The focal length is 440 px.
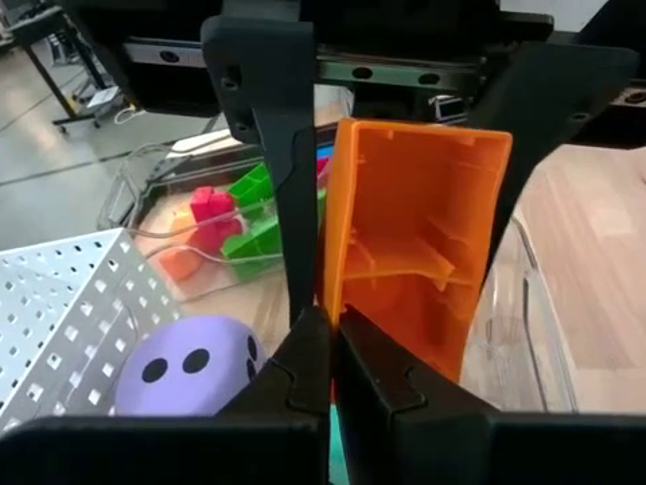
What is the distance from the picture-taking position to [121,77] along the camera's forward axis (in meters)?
0.137

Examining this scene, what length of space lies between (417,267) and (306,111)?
1.90 inches

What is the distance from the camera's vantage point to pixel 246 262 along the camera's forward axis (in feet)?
1.363

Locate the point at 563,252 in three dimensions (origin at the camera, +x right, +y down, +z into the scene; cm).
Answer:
(18.2, 0.8, 34.4)

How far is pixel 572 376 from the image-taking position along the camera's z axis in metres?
0.270

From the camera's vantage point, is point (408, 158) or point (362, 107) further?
point (362, 107)

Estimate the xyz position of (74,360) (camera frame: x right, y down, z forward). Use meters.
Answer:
(-0.151, 0.072, 0.252)

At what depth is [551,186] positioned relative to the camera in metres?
0.402

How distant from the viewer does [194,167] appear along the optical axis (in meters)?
0.611

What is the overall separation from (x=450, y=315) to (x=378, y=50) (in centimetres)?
7.9

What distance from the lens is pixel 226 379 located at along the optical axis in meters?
0.237

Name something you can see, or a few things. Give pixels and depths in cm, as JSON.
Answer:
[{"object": "orange brick", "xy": [413, 256], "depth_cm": 11.2}]

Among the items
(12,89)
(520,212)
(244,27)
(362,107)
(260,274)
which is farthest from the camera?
(12,89)

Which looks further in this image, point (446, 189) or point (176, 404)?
point (176, 404)

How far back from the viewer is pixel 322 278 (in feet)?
0.358

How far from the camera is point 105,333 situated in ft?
0.920

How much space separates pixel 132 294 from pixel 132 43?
0.226 metres
